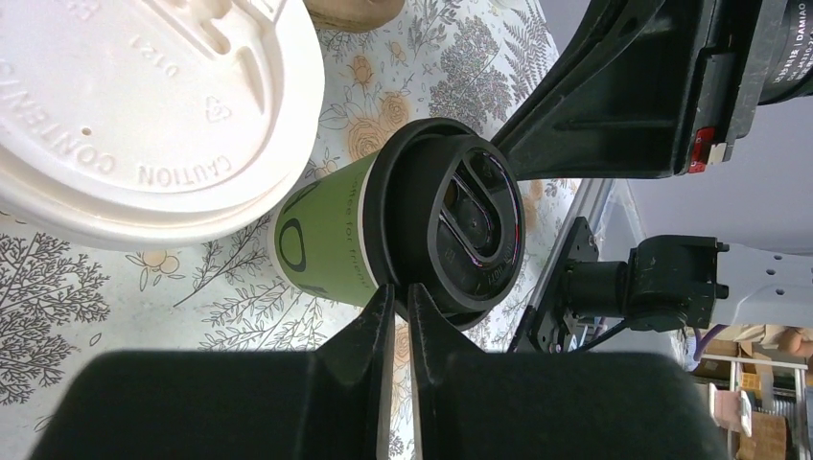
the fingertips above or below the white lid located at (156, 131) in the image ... below
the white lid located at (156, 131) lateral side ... left
